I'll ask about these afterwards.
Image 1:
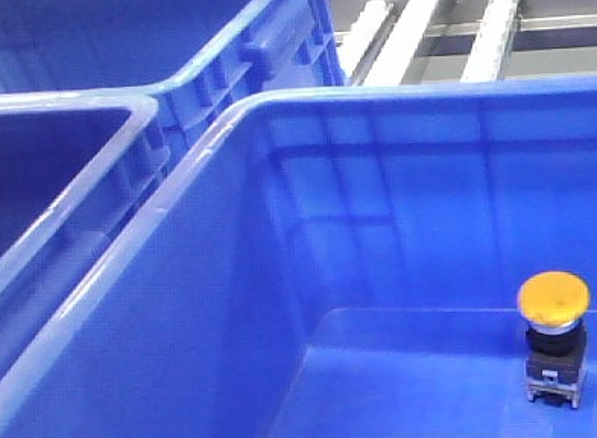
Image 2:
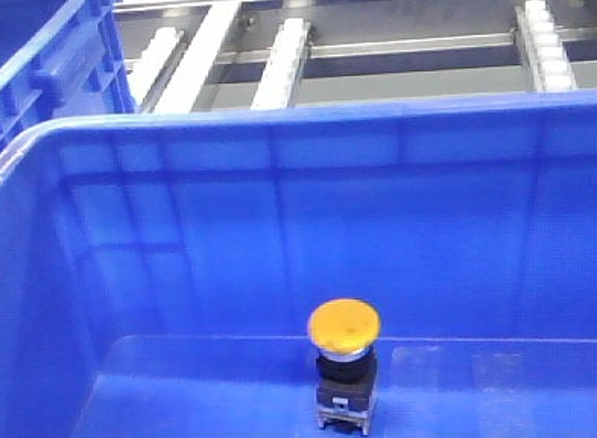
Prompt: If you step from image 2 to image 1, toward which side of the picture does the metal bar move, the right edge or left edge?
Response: right edge

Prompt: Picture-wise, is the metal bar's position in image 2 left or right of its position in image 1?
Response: left

